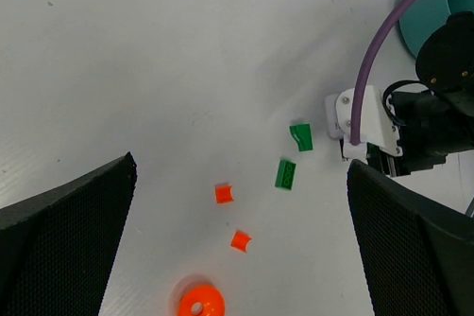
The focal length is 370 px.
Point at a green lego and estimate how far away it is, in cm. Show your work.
Location: (285, 175)
Edges: (282, 188), (288, 161)
Size in the image = sqrt((288 - 282)^2 + (188 - 161)^2) = 28 px
Real size: about 3.2 cm
Depth = focal length * real size / size in the image = 370 * 3.2 / 28 = 42.3 cm
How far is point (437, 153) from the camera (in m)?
0.344
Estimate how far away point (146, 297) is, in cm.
33.4
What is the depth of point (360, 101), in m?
0.302
